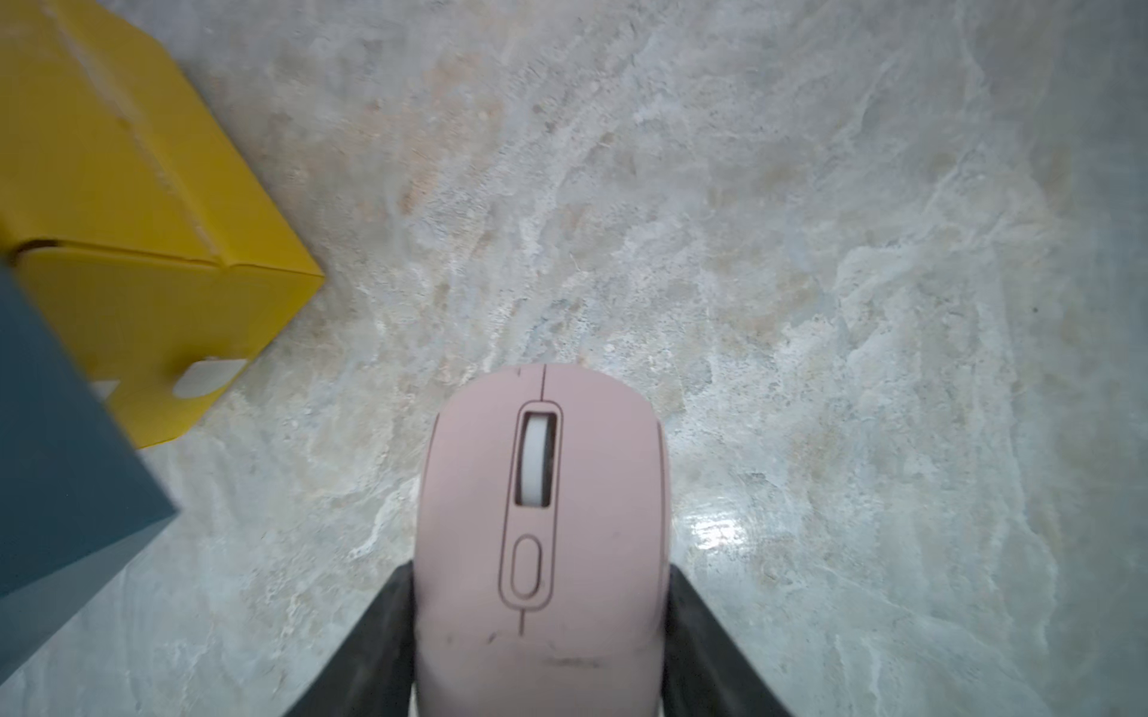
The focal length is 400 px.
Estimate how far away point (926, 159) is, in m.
0.20
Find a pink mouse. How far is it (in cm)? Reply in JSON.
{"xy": [544, 503], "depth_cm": 9.2}
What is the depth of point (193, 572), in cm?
33.8
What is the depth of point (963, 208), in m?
0.20
